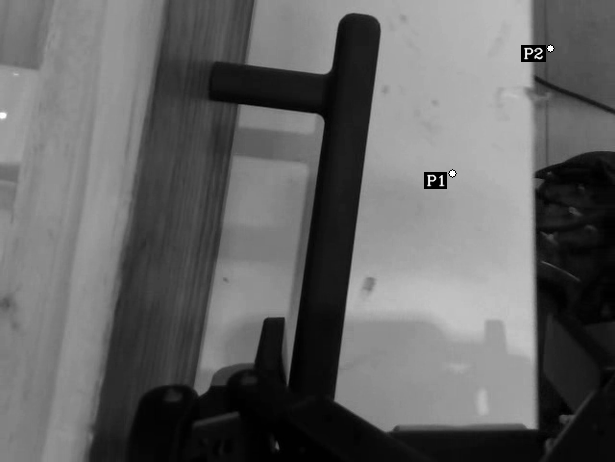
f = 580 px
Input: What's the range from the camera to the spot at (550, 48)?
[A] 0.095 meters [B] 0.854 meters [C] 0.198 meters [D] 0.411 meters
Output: [B]
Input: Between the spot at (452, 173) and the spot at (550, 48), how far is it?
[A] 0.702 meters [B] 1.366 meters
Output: [A]
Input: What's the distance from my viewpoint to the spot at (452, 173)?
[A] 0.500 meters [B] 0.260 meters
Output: [B]
